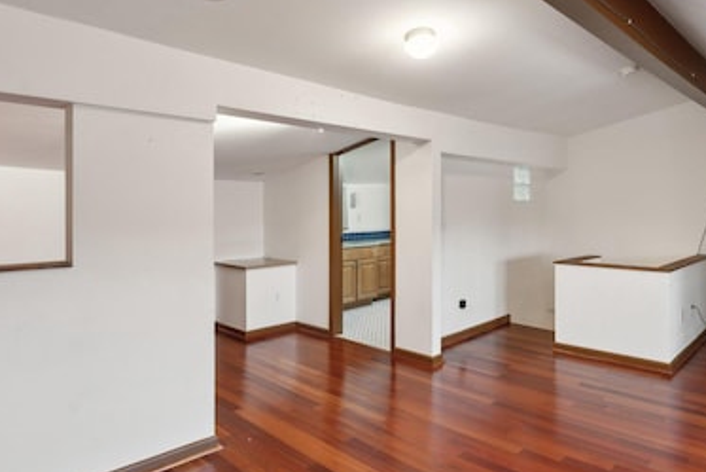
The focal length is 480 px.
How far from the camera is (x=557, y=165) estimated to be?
17.9ft

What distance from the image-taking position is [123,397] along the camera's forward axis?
2.78m

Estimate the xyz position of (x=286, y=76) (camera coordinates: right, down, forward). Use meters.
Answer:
(-0.40, -1.05, 3.20)

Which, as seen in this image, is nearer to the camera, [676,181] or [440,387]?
[440,387]

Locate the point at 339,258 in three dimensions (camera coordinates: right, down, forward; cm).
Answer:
(-9, 22, 539)

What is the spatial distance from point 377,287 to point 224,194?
263cm

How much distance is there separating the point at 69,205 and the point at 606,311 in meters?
4.04

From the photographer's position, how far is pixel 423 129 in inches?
161

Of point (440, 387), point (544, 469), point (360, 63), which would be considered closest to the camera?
point (544, 469)

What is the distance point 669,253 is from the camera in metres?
4.88

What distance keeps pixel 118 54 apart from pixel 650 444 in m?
3.63

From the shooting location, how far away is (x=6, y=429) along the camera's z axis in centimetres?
249

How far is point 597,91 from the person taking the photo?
4.12 m

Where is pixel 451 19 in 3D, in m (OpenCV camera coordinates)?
(0.57, -1.24, 2.63)

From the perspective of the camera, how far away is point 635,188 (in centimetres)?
506

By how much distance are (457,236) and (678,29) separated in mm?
2906

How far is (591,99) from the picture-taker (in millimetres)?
4308

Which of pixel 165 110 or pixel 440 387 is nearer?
pixel 165 110

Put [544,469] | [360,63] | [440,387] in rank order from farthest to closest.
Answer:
[440,387], [360,63], [544,469]

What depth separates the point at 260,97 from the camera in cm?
309

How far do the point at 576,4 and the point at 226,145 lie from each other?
3295mm

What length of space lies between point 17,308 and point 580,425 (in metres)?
3.14

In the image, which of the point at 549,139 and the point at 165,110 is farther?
the point at 549,139
